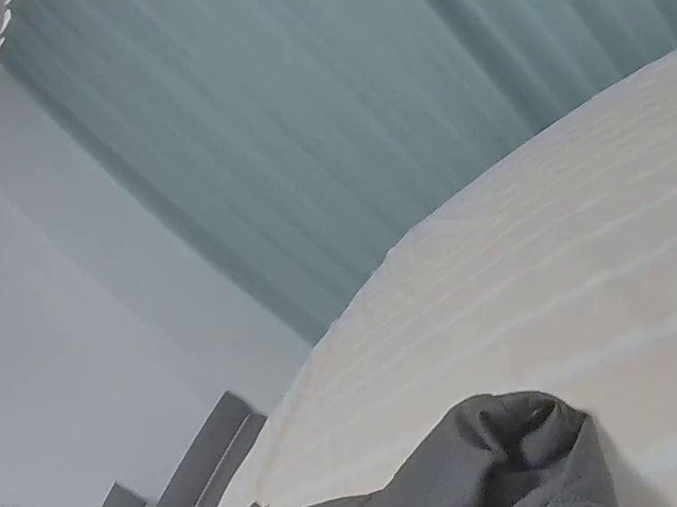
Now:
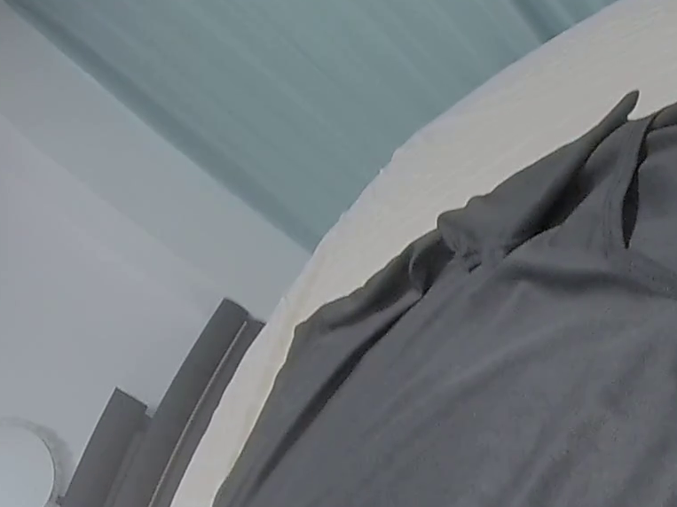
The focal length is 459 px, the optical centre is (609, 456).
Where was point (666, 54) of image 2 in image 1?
[669, 168]
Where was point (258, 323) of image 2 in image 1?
[258, 421]
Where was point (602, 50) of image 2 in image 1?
[592, 152]
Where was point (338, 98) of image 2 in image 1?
[333, 192]
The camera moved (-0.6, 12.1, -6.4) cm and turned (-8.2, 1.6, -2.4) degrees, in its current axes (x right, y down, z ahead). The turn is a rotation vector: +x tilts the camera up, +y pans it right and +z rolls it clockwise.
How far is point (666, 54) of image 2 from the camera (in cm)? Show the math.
In image 1: (669, 168)
Lens distortion: too large to triangulate
Depth: about 36.6 cm
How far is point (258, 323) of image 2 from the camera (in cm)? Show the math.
In image 1: (258, 421)
Lens distortion: too large to triangulate
Depth: about 188.0 cm
